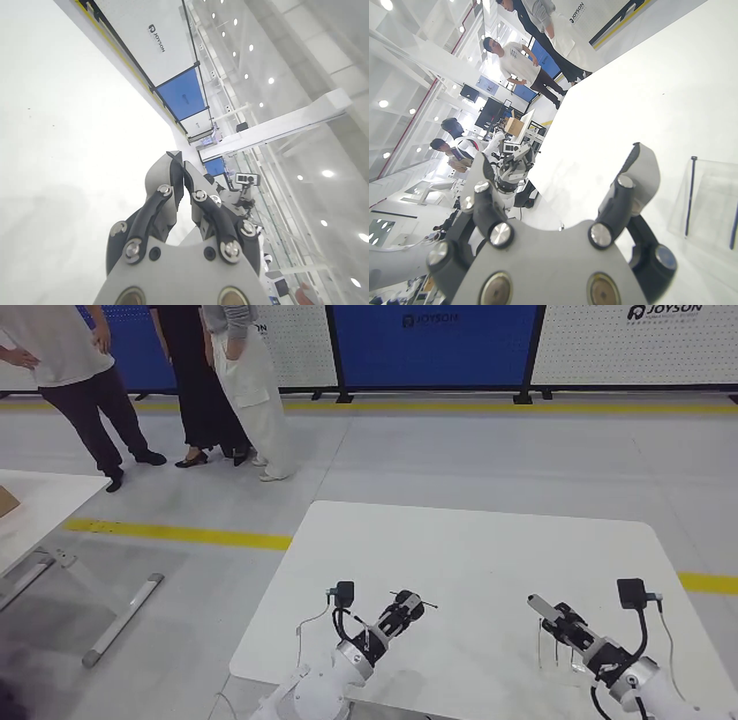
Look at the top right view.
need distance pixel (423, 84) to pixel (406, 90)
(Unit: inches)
20.0
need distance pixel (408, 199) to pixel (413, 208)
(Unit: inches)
14.2
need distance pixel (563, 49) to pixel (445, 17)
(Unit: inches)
187.5
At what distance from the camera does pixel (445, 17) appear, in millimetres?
3669
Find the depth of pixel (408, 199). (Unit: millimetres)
4122
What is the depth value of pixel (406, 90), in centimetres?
360.6
